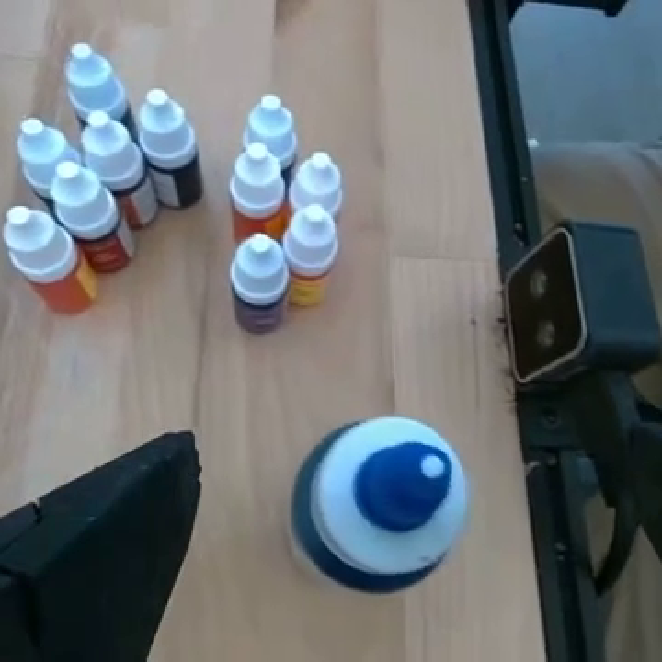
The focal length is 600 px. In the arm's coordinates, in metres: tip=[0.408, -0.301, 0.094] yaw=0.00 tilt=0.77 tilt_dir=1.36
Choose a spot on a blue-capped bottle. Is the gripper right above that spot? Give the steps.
Blue-capped bottle: pixel (379, 490)
Where the gripper would land: (409, 441)
Gap right in the picture ≈ -0.008 m
Gap up in the picture ≈ -0.011 m
Picture right, in the arm's axes = (cos(yaw), sin(yaw)) = (cos(0.00), sin(0.00)) = (1.000, 0.000)
Picture up, in the arm's axes = (-sin(yaw), cos(yaw)) = (0.000, 1.000)
Move = gap right × picture right + gap up × picture up = -0.008 × (1.000, 0.000) + (-0.011) × (0.000, 1.000) = (-0.008, -0.011) m
Goal = tip + move = (0.408, -0.301) + (-0.008, -0.011) = (0.400, -0.312) m
Distance to move = √((-0.008)² + (-0.011)²) = 0.014 m
Lined up (within 0.02 m)? 0.014 < 0.02, so yes
